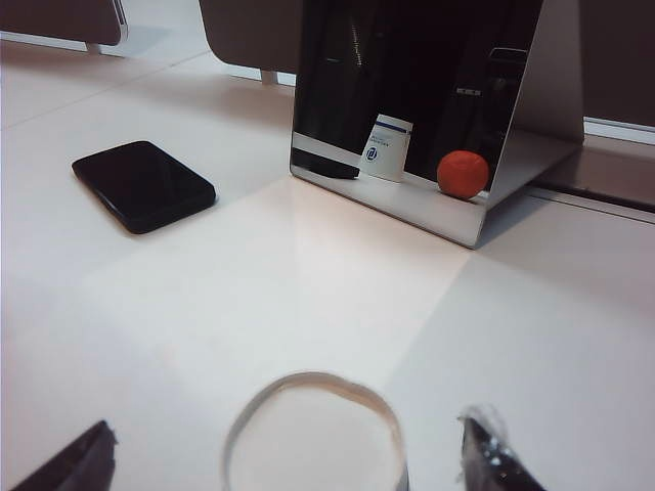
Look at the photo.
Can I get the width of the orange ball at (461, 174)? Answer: 3.7 centimeters
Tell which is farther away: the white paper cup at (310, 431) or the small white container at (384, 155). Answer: the small white container
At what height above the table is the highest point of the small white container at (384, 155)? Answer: 6.8 centimeters
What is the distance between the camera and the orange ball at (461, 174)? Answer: 33.5 centimeters
